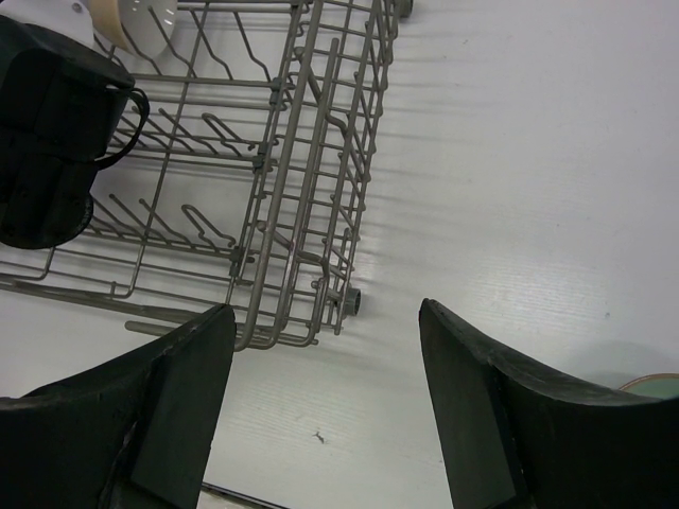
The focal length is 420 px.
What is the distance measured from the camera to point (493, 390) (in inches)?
3.12

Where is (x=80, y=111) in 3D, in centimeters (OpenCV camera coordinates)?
(-14.2, -7.9, 22.5)

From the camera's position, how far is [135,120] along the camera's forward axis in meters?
0.484

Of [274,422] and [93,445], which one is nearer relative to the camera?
[93,445]

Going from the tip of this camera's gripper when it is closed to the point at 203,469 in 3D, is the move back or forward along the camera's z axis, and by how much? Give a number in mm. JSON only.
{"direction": "back", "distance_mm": 34}

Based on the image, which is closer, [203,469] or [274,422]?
[203,469]

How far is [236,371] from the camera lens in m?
0.431

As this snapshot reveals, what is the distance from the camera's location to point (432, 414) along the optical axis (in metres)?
0.390

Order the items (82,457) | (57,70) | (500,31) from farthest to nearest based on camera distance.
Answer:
(500,31) → (57,70) → (82,457)

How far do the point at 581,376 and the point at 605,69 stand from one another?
11.77 inches

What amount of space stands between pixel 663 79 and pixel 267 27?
0.409 m

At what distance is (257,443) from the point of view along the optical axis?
0.416 m

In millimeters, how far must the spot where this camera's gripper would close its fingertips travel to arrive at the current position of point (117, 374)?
77

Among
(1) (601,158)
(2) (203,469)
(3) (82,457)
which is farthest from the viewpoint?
(1) (601,158)

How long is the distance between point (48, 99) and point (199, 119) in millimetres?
267

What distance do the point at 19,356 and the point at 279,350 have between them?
315 mm

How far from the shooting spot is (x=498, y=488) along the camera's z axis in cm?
7.8

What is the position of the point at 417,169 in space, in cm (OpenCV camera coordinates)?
(7.8, -9.1, 42.9)

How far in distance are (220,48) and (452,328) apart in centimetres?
47.7

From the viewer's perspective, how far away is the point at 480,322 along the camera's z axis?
15.53 inches

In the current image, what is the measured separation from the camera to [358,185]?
16.74 inches

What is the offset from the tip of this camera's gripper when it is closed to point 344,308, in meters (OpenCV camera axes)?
(0.008, 0.028, 0.241)

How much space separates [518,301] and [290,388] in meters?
0.236

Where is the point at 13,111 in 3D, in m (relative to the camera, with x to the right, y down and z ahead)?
(-0.163, -0.073, 0.206)

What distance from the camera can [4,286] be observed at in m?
0.483

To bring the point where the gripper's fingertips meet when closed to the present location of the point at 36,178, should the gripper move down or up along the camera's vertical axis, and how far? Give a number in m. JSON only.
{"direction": "up", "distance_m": 0.063}

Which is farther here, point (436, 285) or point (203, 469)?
point (436, 285)
